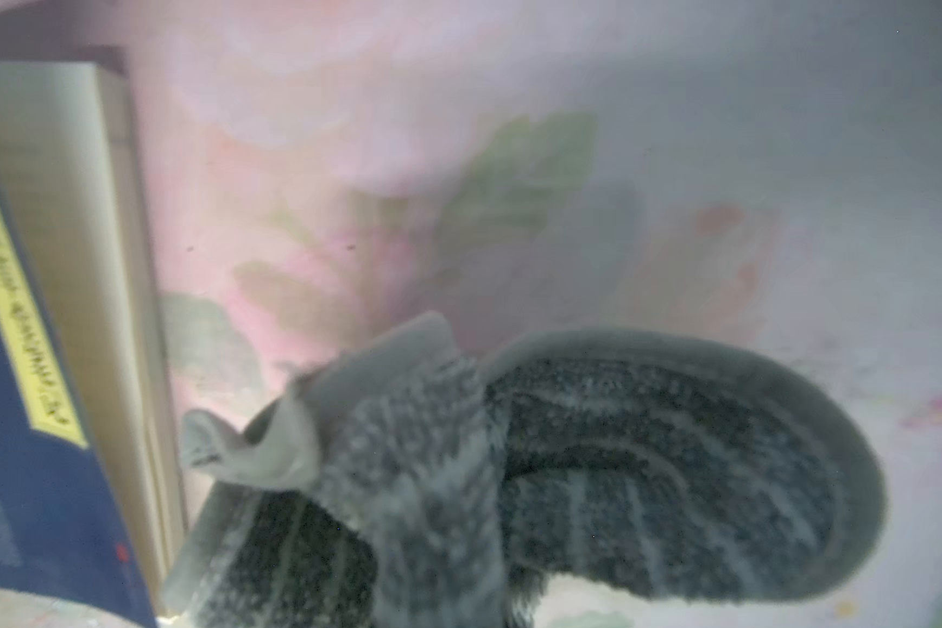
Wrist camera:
Trimming one side off the image so that the book is cut out, which side goes, the right or left?
Answer:
left
If the robot grabbed at the view's centre and missed the book, which way should the next attempt move, left or right?
Answer:
left
